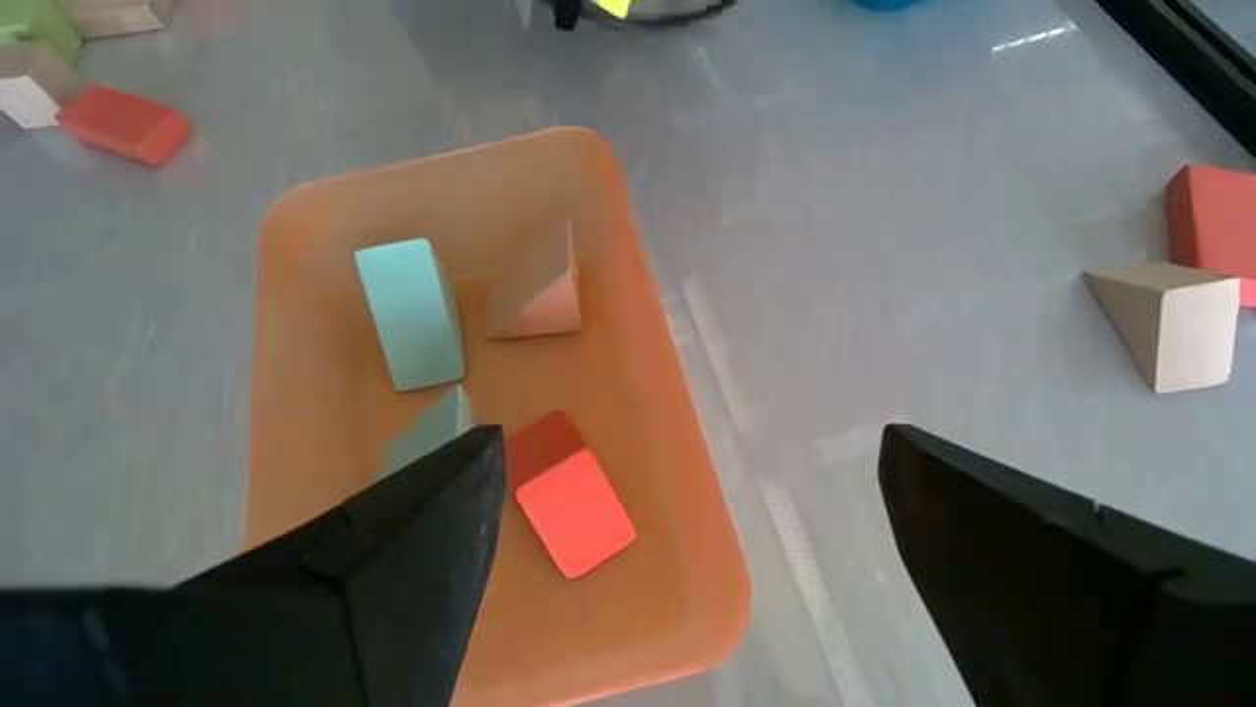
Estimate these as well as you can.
- Do you know how wide the light-blue block at (413,303) is?
[A] 14.3 centimetres [B] 5.2 centimetres [C] 3.2 centimetres [D] 8.6 centimetres
- [C] 3.2 centimetres
- Which one is closer to the lens, the pale block at (534,291) or the red block at (124,124), in this image?
[A] the red block [B] the pale block
- [B] the pale block
- How far back from the lens is the light-blue block at (413,303)?
[A] 197.8 centimetres [B] 49.4 centimetres [C] 24.7 centimetres [D] 98.9 centimetres
- [C] 24.7 centimetres
- Measure the red block at (124,124) for me, longest side.
[A] 1.6 centimetres [B] 2.5 centimetres [C] 6.2 centimetres [D] 3.9 centimetres
- [C] 6.2 centimetres
- How long is the light-blue block at (413,303) please?
[A] 3.1 centimetres [B] 5.7 centimetres [C] 10.6 centimetres [D] 1.6 centimetres
- [B] 5.7 centimetres
